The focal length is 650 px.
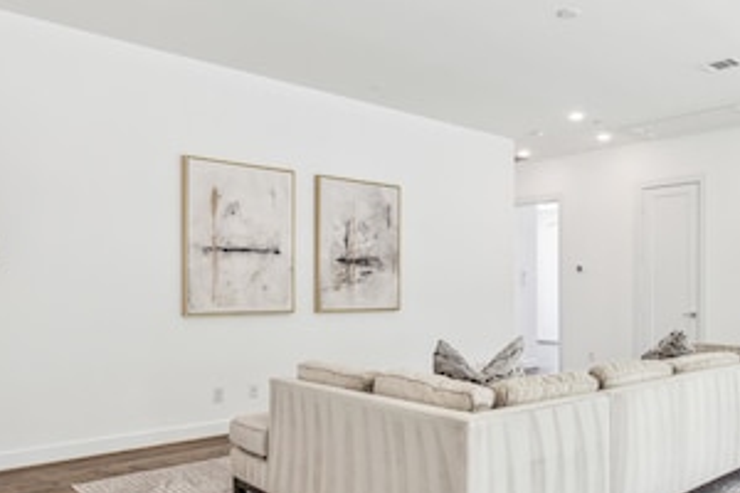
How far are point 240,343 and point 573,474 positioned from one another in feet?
10.8

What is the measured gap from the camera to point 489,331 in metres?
6.93

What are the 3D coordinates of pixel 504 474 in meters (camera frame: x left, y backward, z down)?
(-0.50, -2.26, 0.83)

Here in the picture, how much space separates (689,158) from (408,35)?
393 centimetres

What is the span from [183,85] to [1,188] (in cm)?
140

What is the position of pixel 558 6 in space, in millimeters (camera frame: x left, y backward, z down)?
(-1144, -3889, -1406)

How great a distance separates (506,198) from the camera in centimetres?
724

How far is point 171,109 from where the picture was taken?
5068 mm

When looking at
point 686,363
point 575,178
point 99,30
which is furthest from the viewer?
point 575,178

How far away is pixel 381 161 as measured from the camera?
6173 millimetres

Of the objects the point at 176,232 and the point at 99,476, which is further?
the point at 176,232

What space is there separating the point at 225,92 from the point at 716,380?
13.2 ft

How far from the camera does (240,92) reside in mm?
5398

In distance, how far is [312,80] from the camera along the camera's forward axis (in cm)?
549

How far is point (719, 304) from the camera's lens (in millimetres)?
6329

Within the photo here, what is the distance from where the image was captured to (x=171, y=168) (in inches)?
198

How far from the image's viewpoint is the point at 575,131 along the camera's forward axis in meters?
6.85

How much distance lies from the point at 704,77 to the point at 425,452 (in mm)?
4177

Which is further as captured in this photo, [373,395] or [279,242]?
[279,242]

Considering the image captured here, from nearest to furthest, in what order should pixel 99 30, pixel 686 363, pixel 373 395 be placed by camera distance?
pixel 373 395, pixel 686 363, pixel 99 30

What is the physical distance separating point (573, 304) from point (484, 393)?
5.80 metres

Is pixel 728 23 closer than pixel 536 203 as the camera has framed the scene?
Yes

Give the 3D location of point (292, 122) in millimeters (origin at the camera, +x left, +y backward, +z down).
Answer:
(577, -5640, -991)
